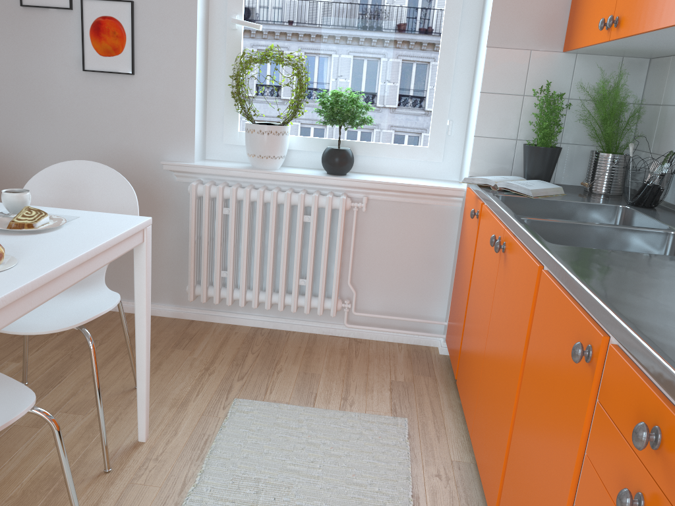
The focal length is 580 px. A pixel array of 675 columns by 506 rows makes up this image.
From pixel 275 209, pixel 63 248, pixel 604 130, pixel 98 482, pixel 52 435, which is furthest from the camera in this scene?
pixel 275 209

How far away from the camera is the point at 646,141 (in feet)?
7.80

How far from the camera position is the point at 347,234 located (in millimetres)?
2820

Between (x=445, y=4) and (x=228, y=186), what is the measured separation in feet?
4.28

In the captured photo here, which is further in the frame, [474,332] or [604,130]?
[604,130]

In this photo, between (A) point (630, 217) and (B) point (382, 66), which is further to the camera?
(B) point (382, 66)

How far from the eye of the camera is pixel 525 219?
1773mm

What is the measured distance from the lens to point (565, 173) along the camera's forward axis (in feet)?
8.40

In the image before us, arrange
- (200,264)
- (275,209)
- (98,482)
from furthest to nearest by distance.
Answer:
(200,264) > (275,209) > (98,482)

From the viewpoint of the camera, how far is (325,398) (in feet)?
7.64

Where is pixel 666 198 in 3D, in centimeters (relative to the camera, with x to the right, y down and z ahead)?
(129, -18, 217)

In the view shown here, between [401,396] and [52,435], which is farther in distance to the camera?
[401,396]

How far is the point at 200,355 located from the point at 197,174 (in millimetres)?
856

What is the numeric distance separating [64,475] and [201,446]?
643 millimetres

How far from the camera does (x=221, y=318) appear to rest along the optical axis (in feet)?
9.77

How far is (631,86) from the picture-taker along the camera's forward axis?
2.45m

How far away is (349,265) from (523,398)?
1429 mm

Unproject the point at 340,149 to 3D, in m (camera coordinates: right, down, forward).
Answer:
(0.09, -0.45, 2.71)

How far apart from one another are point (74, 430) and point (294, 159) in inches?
62.7

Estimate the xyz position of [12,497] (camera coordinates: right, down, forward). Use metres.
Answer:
(-0.88, 0.72, 1.67)

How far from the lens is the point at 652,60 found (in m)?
2.40

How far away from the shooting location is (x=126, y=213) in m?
2.15

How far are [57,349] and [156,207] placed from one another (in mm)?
798
